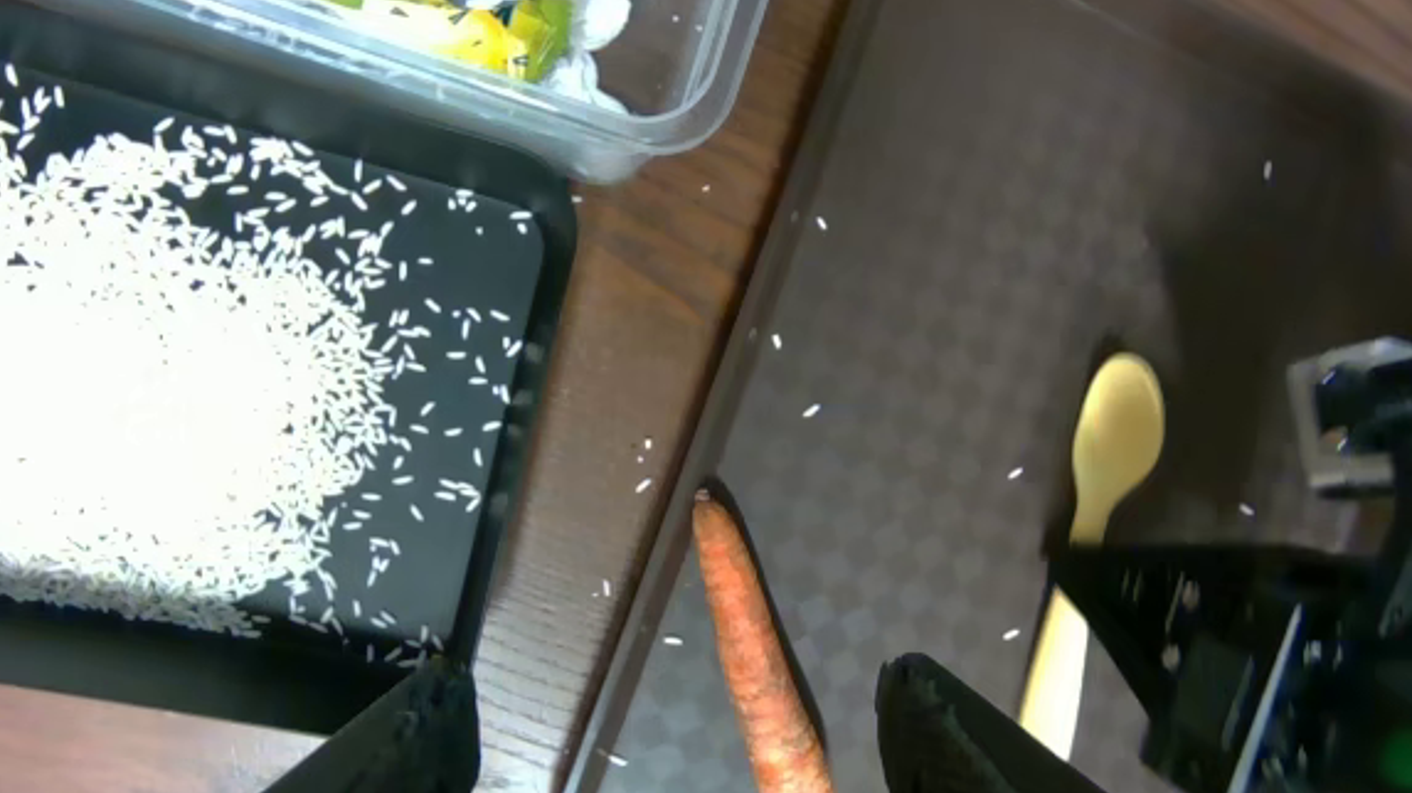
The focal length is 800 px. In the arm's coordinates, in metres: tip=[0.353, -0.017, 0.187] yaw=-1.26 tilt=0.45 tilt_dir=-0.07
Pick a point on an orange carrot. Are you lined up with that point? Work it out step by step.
Orange carrot: pixel (772, 717)
Where the gripper would land: (572, 486)
Error right in the picture ≈ 0.068 m
Error up in the picture ≈ -0.079 m
Picture right, in the arm's axes = (cos(yaw), sin(yaw)) = (cos(-1.26), sin(-1.26)) = (0.306, -0.952)
Picture up, in the arm's axes = (-sin(yaw), cos(yaw)) = (0.952, 0.306)
Move = error right × picture right + error up × picture up = 0.068 × (0.306, -0.952) + (-0.079) × (0.952, 0.306) = (-0.054, -0.089) m
Goal = tip + move = (0.353, -0.017) + (-0.054, -0.089) = (0.299, -0.106) m
Distance to move = √((-0.054)² + (-0.089)²) = 0.104 m
Lined up (within 0.02 m)? 0.104 ≥ 0.02, so no
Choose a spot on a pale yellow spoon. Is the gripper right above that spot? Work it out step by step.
Pale yellow spoon: pixel (1117, 446)
Where the gripper would land: (572, 486)
Error right in the picture ≈ 0.215 m
Error up in the picture ≈ 0.013 m
Picture right, in the arm's axes = (cos(yaw), sin(yaw)) = (cos(-1.26), sin(-1.26)) = (0.306, -0.952)
Picture up, in the arm's axes = (-sin(yaw), cos(yaw)) = (0.952, 0.306)
Move = error right × picture right + error up × picture up = 0.215 × (0.306, -0.952) + 0.013 × (0.952, 0.306) = (0.078, -0.201) m
Goal = tip + move = (0.353, -0.017) + (0.078, -0.201) = (0.431, -0.218) m
Distance to move = √(0.078² + (-0.201)²) = 0.216 m
Lined up (within 0.02 m)? 0.216 ≥ 0.02, so no
